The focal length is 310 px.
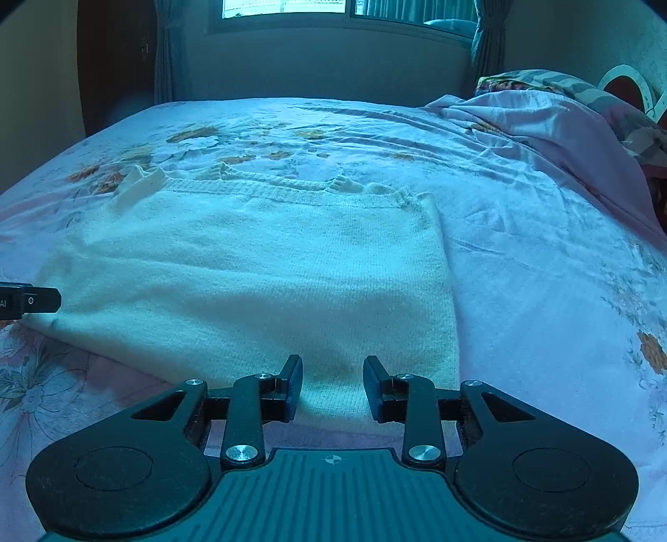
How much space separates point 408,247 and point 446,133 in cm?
58.2

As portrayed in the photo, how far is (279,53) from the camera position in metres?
1.45

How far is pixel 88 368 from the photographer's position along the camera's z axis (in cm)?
15.7

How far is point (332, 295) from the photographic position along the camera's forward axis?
219 mm

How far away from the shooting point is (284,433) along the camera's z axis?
0.490 ft

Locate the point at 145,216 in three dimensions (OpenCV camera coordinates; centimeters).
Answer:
(-20.8, -7.9, 29.4)

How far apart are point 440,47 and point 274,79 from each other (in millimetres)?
1015

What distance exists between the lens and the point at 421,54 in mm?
1389

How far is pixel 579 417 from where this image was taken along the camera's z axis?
15.1cm

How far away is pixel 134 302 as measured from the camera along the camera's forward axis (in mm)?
197

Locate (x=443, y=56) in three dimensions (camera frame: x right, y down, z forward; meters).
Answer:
(0.646, -1.359, 1.376)

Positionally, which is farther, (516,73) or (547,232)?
(516,73)

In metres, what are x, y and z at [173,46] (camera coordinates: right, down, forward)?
(-0.993, -1.496, 1.301)

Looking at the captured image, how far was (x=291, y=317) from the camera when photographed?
20.2cm

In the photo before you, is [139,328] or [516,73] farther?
[516,73]

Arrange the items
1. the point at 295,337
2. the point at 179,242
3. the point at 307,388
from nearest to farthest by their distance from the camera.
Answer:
the point at 307,388
the point at 295,337
the point at 179,242

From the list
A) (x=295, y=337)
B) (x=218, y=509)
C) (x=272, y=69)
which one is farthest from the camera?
(x=272, y=69)

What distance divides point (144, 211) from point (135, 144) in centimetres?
46.2

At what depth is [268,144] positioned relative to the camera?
50.5 centimetres

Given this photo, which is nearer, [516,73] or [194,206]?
[194,206]

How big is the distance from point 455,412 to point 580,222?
1.645ft

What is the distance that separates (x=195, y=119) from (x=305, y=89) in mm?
1053

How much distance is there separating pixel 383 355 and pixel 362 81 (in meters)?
1.83
